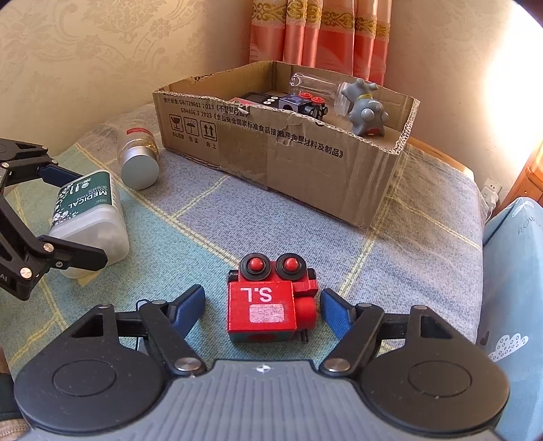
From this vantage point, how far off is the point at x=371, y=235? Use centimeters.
20.1 cm or so.
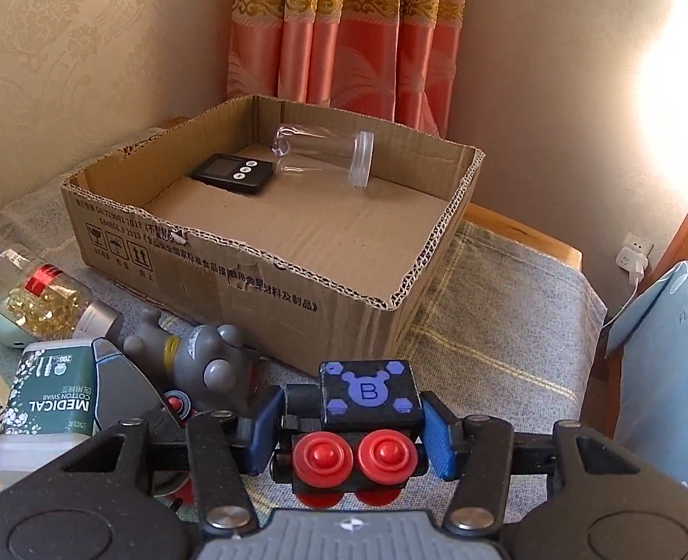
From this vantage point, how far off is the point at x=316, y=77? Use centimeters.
55.8 cm or so.
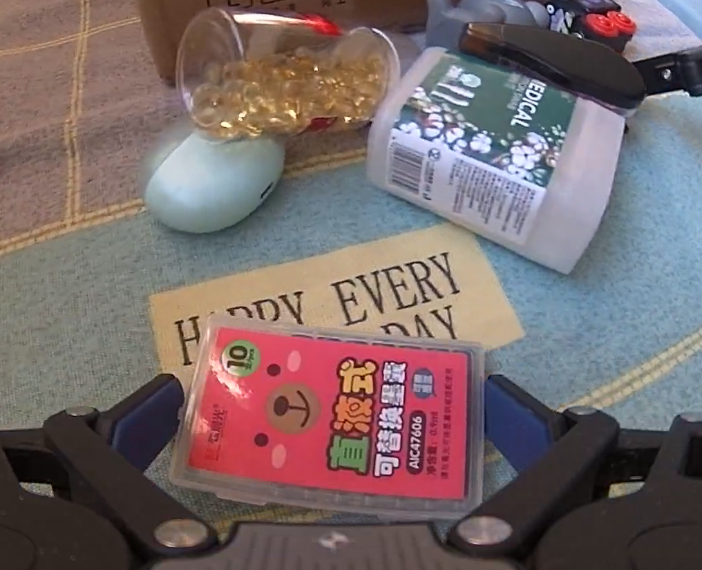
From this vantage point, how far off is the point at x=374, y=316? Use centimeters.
17.1 cm or so.
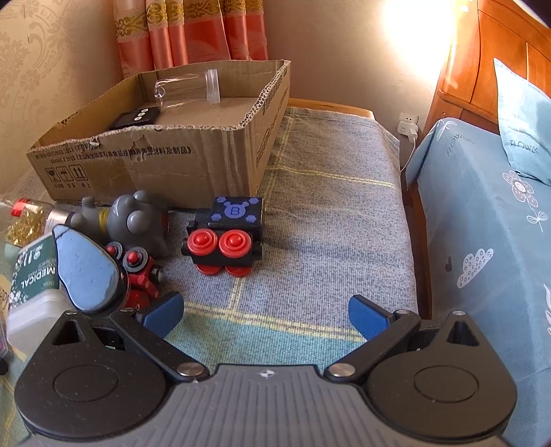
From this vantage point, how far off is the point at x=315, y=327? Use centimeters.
14.7 cm or so.
